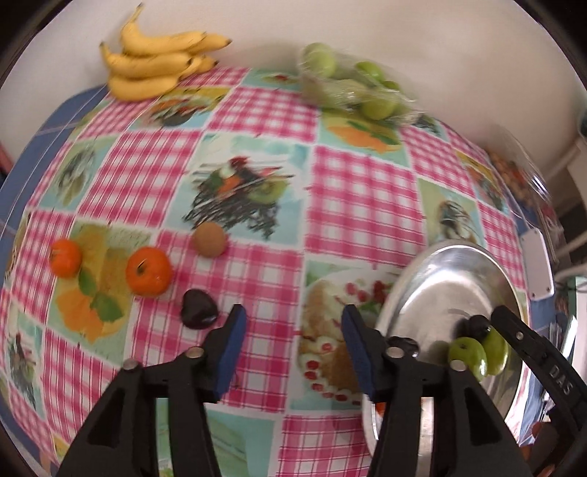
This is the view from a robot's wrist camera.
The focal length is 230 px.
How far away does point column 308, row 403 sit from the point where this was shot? 136 mm.
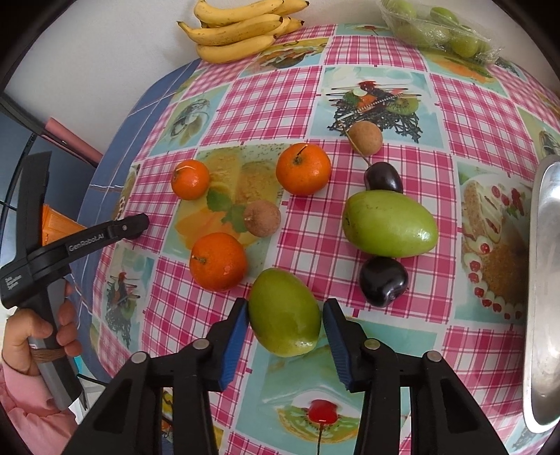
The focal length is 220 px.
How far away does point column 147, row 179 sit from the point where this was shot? 242 mm.
